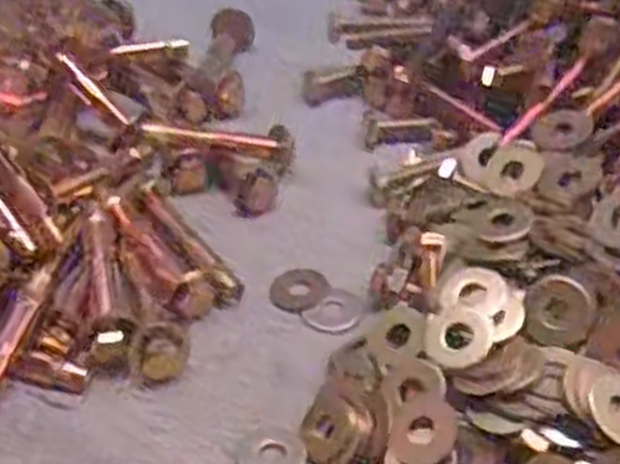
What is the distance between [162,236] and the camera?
1.152 ft

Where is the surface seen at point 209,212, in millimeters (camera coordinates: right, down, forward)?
(-39, -8, 378)

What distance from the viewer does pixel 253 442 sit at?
0.302 meters

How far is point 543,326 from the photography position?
0.945 ft

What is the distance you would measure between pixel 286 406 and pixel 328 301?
1.83 inches

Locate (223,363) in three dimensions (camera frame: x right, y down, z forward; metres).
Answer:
(-0.029, 0.044, 0.326)

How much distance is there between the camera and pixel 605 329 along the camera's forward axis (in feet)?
0.938

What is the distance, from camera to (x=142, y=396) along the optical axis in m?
0.312

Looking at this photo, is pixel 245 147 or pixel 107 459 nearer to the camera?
pixel 107 459

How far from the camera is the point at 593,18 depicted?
370 mm

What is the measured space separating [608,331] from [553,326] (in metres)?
0.016

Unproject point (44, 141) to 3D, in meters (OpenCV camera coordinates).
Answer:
(-0.101, -0.034, 0.370)

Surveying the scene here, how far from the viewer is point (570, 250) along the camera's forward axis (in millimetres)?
304

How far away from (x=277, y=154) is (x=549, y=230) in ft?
0.414

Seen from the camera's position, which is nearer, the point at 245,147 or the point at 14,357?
the point at 14,357

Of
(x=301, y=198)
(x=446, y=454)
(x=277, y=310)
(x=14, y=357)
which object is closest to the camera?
(x=446, y=454)

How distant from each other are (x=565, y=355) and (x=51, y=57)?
0.246 metres

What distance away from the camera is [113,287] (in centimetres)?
33.2

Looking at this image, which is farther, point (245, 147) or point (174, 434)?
point (245, 147)

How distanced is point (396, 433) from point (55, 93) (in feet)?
0.697

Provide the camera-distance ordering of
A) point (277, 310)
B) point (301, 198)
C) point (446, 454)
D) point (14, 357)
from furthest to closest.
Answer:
point (301, 198) > point (277, 310) > point (14, 357) > point (446, 454)

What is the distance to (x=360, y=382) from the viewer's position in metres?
0.302
